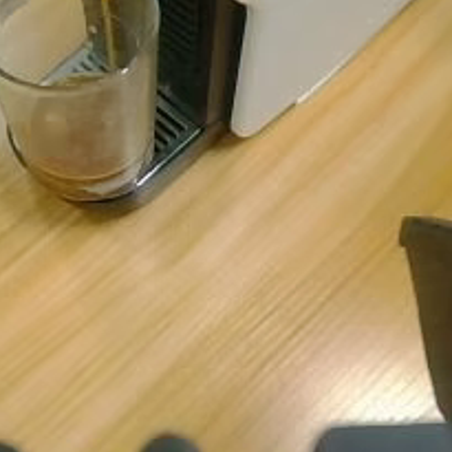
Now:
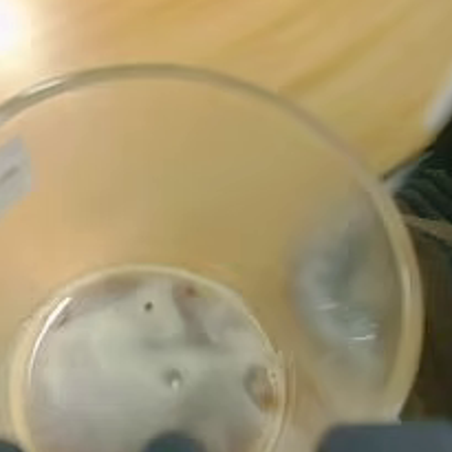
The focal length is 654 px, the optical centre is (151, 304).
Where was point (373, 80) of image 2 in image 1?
hidden
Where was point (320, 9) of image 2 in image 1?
out of view
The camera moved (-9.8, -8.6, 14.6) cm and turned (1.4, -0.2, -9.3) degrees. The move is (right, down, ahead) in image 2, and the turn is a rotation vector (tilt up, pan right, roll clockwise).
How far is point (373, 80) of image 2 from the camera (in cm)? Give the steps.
Match in image 1: hidden, so can't triangulate
Estimated depth ≈ 24.8 cm
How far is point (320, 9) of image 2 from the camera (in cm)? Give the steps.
Match in image 1: out of view, so can't triangulate
Estimated depth ≈ 26.0 cm
